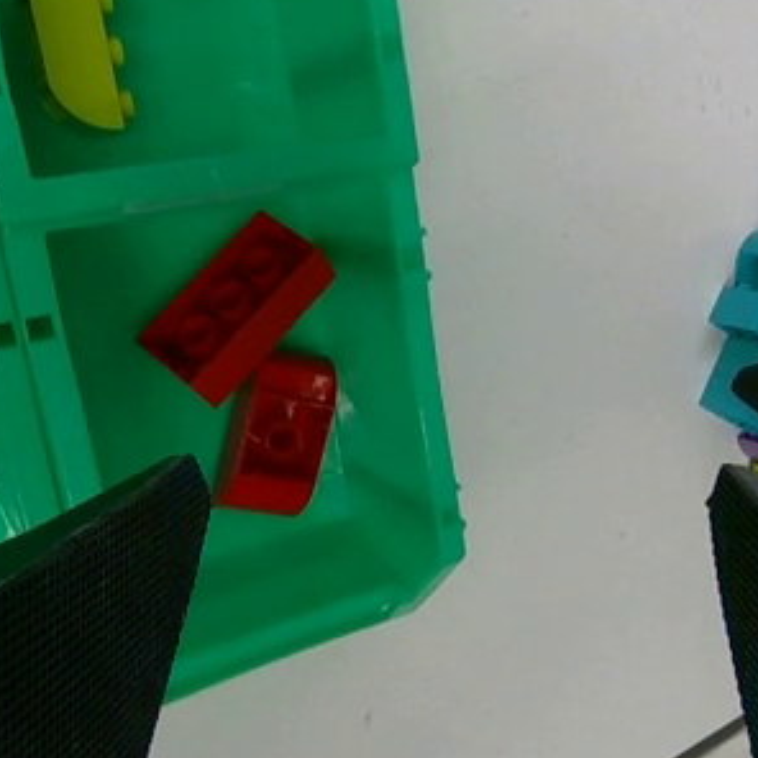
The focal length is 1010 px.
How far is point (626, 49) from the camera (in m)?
0.44
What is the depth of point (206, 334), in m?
0.34
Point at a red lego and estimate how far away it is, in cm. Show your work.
Location: (259, 285)
Edges: (177, 374), (303, 240)
Size in the image = √((303 − 177)² + (374 − 240)²) = 184 px
True size ≈ 6.3 cm
Depth = focal length × true size / size in the image = 1010 × 6.3 / 184 = 34.6 cm
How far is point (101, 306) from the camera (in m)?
0.34
